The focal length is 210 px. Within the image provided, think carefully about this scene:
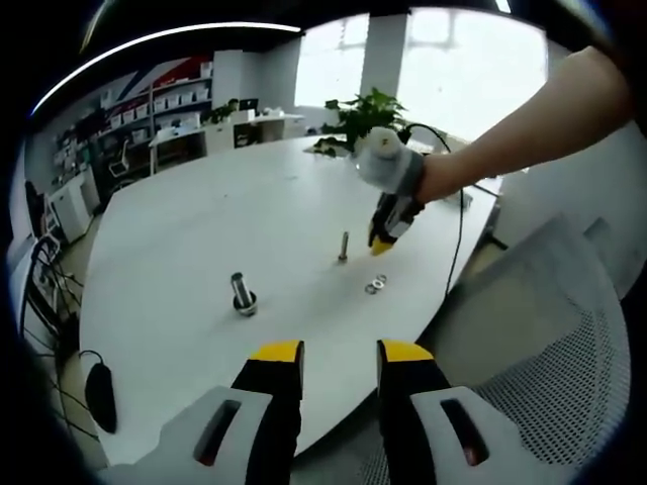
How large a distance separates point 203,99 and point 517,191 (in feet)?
19.157

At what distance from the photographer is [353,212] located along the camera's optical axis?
0.526 metres

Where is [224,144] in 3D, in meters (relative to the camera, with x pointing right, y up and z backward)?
(-1.533, 1.368, -2.381)

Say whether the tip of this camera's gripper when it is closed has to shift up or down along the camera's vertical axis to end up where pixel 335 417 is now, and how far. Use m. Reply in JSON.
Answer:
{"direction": "down", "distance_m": 0.139}

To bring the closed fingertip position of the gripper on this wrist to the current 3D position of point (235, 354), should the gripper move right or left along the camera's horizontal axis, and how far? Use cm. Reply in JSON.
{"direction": "left", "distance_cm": 12.8}

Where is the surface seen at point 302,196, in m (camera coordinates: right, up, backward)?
(-0.096, 0.135, -0.573)

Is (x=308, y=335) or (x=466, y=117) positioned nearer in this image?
(x=308, y=335)

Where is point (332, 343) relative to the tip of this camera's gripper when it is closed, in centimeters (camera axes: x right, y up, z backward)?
(-0.5, -7.6, -13.4)

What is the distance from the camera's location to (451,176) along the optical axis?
0.228 metres

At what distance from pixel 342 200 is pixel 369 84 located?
105.73 inches

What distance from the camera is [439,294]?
1.107ft

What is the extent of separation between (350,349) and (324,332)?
41 millimetres

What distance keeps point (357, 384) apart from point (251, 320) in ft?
0.539

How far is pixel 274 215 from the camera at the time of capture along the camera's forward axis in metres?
0.484

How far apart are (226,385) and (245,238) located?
0.286 metres

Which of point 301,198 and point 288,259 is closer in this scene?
point 288,259

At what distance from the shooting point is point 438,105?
6.003ft

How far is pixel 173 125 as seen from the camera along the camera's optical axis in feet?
10.388

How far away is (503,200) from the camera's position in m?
1.631

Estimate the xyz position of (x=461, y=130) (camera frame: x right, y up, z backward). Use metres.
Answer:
(1.343, 1.249, -1.797)

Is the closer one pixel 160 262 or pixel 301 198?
pixel 160 262

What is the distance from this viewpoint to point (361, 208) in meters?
0.548

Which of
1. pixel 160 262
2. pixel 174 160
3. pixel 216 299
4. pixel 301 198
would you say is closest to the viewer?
pixel 216 299

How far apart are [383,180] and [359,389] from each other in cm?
25.1

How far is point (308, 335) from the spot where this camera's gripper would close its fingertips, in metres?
0.158

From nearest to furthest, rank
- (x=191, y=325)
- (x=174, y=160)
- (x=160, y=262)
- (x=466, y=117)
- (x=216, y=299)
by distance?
(x=191, y=325) → (x=216, y=299) → (x=160, y=262) → (x=466, y=117) → (x=174, y=160)

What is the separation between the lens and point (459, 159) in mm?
218
